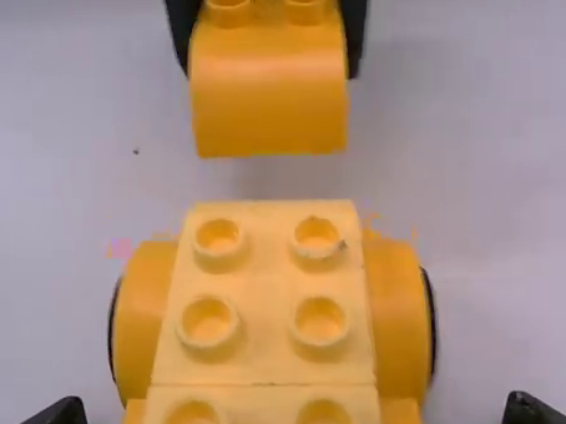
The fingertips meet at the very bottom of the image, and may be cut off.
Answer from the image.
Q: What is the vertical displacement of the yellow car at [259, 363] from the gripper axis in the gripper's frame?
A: Up 2.7 centimetres
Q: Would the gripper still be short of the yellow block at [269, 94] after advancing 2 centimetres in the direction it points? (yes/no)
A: Yes
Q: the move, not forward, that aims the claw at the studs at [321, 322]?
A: Right 0.4 centimetres, up 2.9 centimetres
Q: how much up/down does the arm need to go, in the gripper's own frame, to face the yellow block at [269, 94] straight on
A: Up 5.6 centimetres
